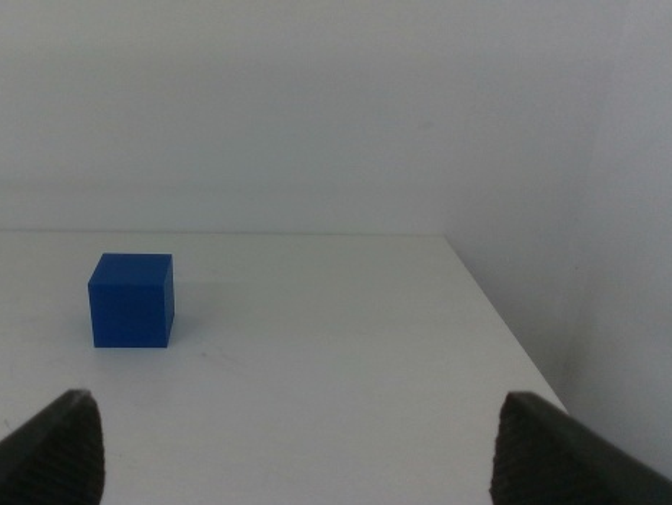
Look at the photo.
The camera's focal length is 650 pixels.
<question>would 15 cm of forward travel leave the gripper short of the blue cube @ (131, 296)</question>
<answer>Yes.</answer>
<question>How far should you strafe to line up with the blue cube @ (131, 296), in cm?</question>
<answer>10.1 cm to the left, roughly.</answer>
